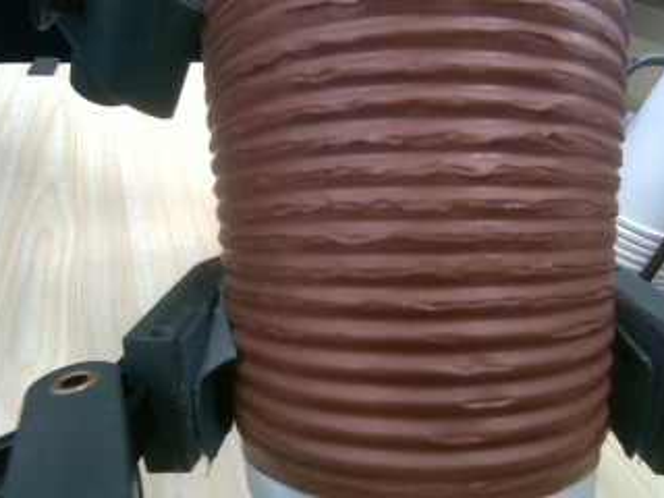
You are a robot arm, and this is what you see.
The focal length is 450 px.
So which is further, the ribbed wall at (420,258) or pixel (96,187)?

Looking at the ribbed wall at (420,258) and pixel (96,187), the one further back is pixel (96,187).

